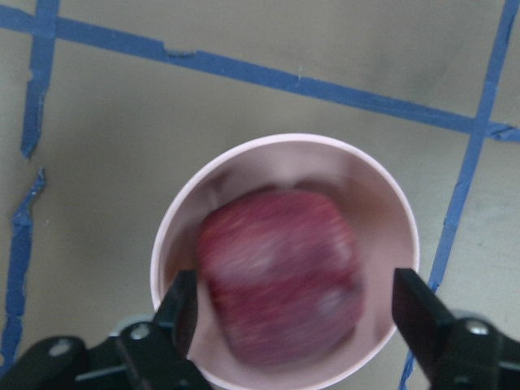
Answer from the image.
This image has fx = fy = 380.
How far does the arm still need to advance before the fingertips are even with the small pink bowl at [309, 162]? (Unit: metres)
0.035 m

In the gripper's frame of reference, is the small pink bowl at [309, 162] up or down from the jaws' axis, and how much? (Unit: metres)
up 0.048 m

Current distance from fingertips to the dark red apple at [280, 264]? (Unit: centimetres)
1.1 cm

